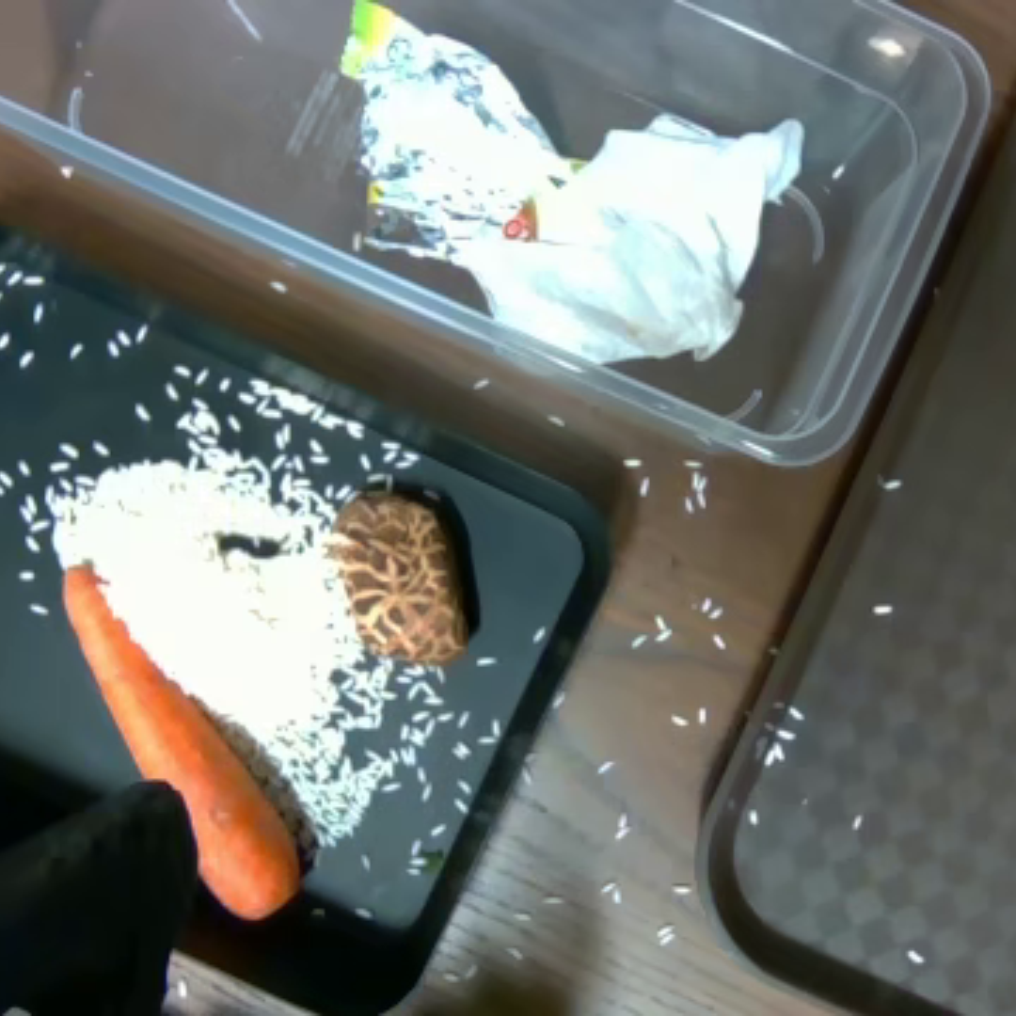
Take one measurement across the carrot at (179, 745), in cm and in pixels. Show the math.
Physical size: about 14.2 cm
Edges: (73, 568), (276, 907)
Size in pixels = sqrt((276 - 73)^2 + (907 - 568)^2) = 395 px
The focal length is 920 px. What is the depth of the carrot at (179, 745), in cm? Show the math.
Distance = focal length * physical size / size in pixels = 920 * 14.2 / 395 = 33.1 cm
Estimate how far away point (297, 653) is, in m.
0.33
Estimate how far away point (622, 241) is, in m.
0.32
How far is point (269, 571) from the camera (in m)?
0.33
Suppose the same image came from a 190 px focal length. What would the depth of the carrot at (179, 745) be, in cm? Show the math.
Distance = focal length * physical size / size in pixels = 190 * 14.2 / 395 = 6.8 cm
